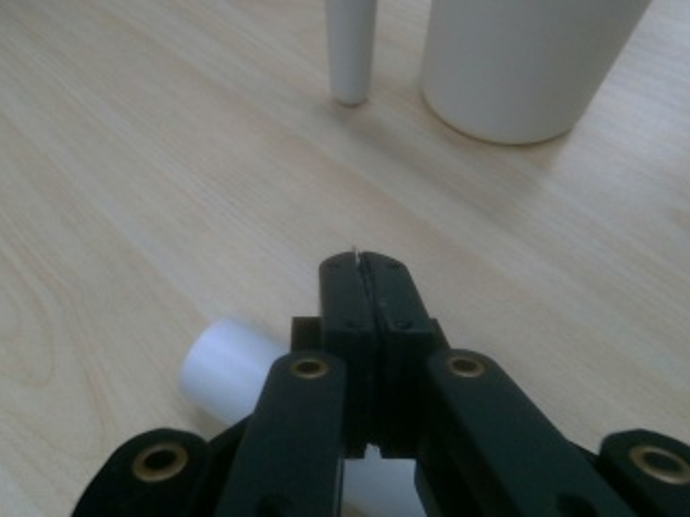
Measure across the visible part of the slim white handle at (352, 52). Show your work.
Physical span ≈ 1.7 cm
Opposite edges: (328, 52), (371, 52)
Span in the image = 371 - 328 = 43 px
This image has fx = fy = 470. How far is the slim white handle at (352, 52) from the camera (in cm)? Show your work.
Distance = focal length * physical span / span in the image = 470 * 1.7 / 43 = 18.6 cm
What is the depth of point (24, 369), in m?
0.146
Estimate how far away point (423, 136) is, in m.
0.196
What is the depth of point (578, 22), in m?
0.144
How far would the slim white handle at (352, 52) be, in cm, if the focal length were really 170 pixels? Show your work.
Distance = focal length * physical span / span in the image = 170 * 1.7 / 43 = 6.7 cm
